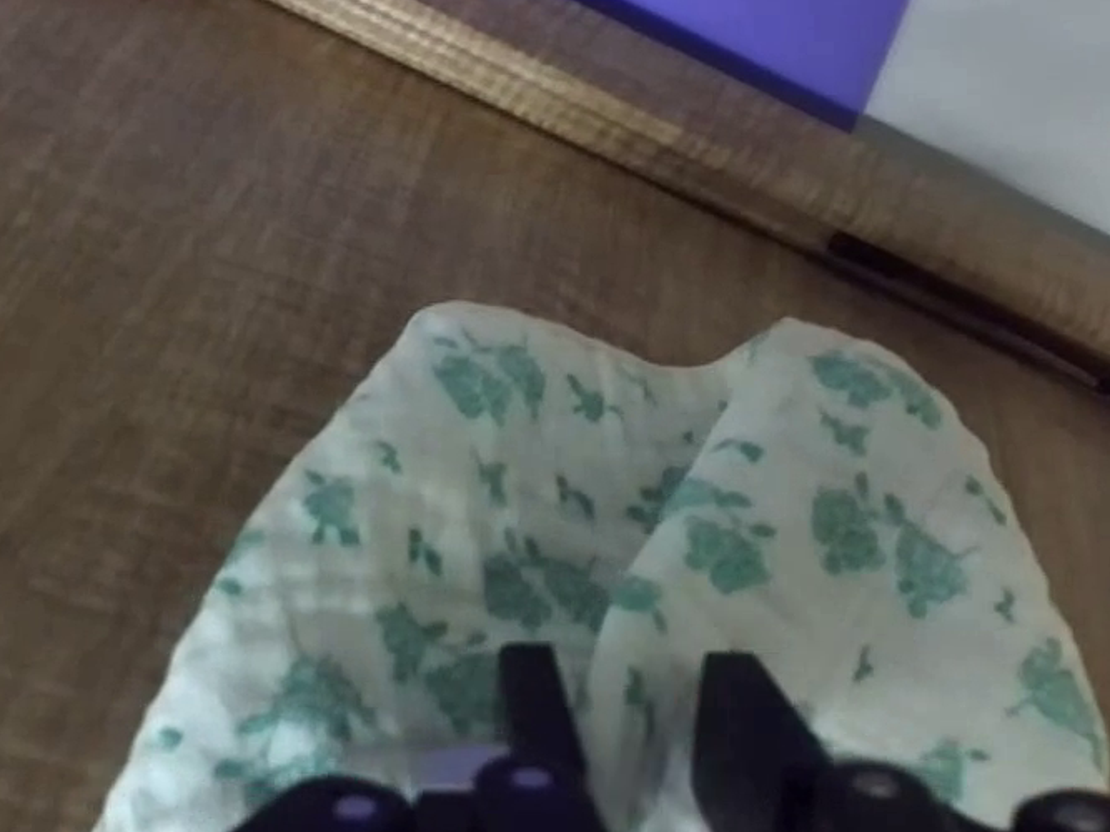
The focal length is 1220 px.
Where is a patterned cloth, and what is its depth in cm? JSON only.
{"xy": [574, 498], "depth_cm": 20.5}
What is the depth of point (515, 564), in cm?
19.1
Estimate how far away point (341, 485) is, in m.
0.19
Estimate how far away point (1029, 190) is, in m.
0.33
